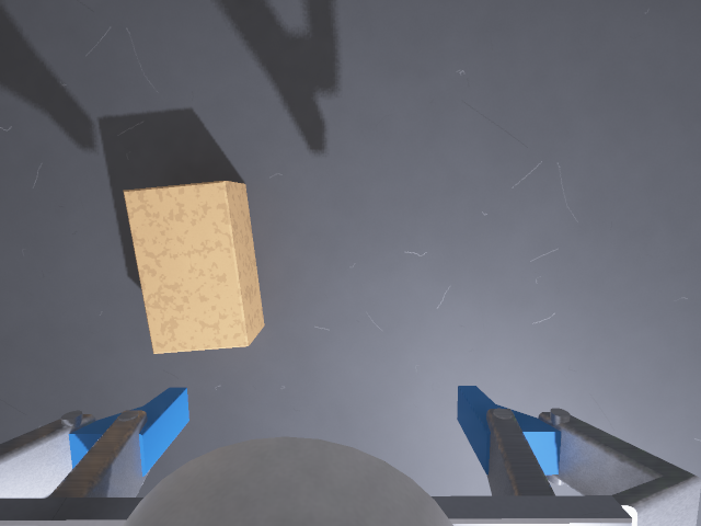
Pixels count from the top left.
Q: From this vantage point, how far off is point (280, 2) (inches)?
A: Around 6.9 inches.
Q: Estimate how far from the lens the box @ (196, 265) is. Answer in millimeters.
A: Around 165 millimeters.
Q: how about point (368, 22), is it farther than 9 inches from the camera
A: No.
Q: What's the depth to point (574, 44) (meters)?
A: Around 0.176 meters.
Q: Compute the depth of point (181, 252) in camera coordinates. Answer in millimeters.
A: Around 164 millimeters.
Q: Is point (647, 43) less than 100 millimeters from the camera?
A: No.
